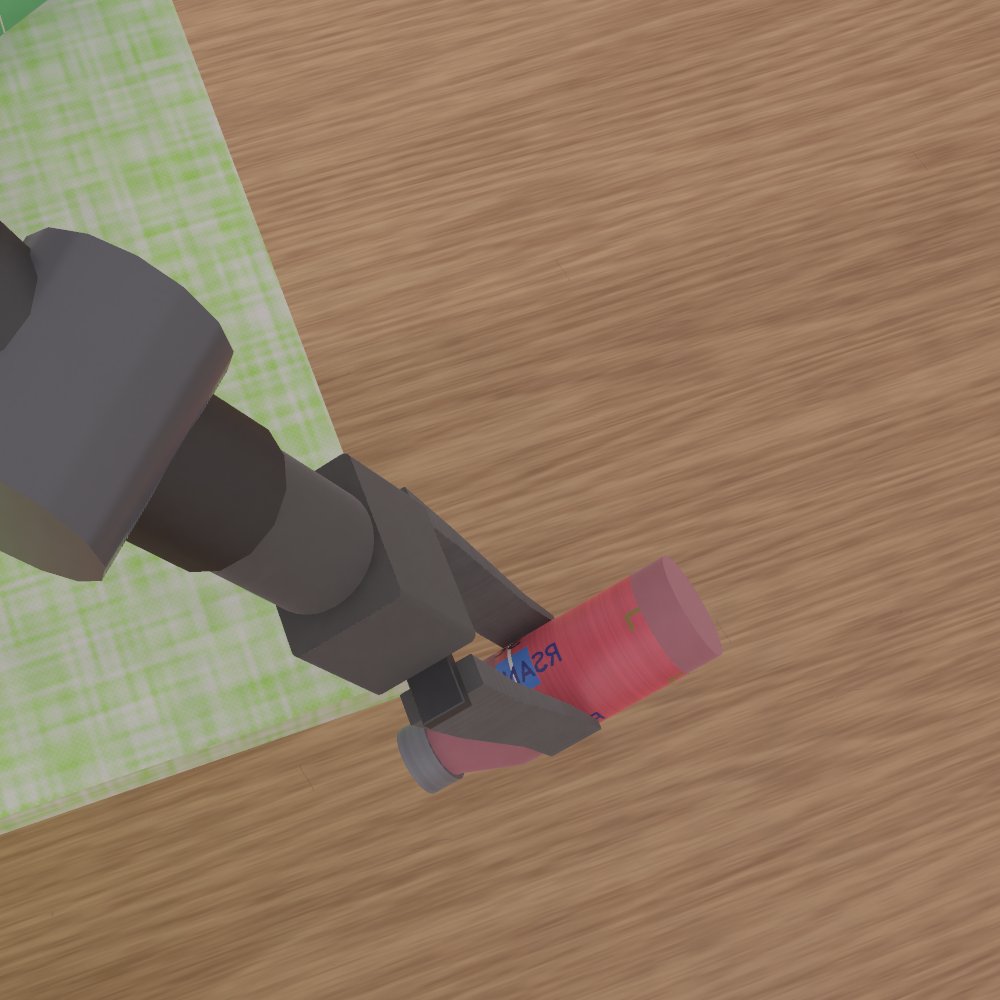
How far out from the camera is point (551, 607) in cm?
160.0

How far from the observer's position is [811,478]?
1.666 meters

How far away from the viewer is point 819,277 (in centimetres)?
175.0

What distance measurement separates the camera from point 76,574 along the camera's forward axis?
473 mm

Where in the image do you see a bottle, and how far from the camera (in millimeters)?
(584, 666), 703 millimeters

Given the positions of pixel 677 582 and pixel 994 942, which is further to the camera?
pixel 994 942

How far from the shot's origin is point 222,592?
2.746 feet

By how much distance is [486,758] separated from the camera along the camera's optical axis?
72.3 centimetres

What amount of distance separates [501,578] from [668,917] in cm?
87.2

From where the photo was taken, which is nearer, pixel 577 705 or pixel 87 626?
pixel 577 705

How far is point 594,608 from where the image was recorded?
0.710 metres

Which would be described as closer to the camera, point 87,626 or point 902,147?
point 87,626

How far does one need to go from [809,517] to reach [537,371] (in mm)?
285

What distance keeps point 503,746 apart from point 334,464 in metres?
0.177

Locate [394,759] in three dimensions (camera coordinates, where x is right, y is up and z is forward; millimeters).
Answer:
(-90, -221, 1538)

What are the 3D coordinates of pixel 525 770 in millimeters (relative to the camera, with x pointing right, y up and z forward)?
(22, -230, 1541)

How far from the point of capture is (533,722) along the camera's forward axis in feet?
2.190

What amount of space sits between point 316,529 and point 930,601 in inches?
46.31
